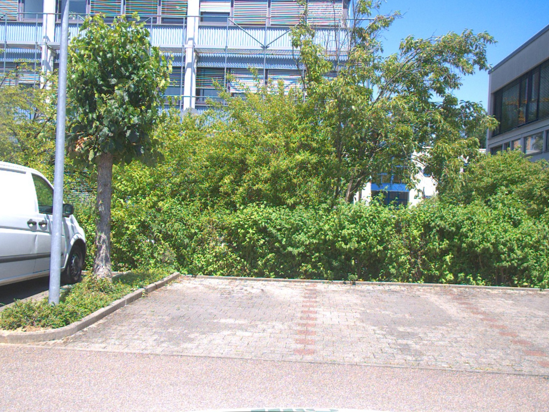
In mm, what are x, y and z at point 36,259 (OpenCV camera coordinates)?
(-3491, 752, 8061)

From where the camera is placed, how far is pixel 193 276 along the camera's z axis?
10.5m

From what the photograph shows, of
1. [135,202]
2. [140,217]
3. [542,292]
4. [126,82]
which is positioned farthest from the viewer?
[135,202]

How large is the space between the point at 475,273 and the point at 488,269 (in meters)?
0.24

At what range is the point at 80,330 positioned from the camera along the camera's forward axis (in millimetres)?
6038

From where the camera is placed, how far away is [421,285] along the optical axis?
1007cm

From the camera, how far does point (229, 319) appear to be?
6.96 meters

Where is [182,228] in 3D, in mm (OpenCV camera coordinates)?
(-1822, 430, 10962)

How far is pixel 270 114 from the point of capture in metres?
11.8

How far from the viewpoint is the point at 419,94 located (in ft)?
47.3

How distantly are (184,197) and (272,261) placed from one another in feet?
10.3

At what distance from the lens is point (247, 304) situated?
7.94m

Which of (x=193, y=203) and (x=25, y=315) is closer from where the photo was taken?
(x=25, y=315)

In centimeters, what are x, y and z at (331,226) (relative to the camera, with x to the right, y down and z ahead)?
(105, 35, 1025)

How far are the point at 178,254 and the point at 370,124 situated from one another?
14.9ft

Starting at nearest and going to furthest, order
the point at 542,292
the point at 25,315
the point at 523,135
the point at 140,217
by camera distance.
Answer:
the point at 25,315 < the point at 542,292 < the point at 140,217 < the point at 523,135

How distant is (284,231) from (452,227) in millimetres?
3063

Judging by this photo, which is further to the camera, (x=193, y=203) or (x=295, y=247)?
(x=193, y=203)

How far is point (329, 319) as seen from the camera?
279 inches

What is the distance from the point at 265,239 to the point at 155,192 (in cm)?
286

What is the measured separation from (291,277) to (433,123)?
530cm

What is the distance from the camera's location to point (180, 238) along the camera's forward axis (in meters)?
10.9

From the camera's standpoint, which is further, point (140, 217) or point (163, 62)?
point (140, 217)
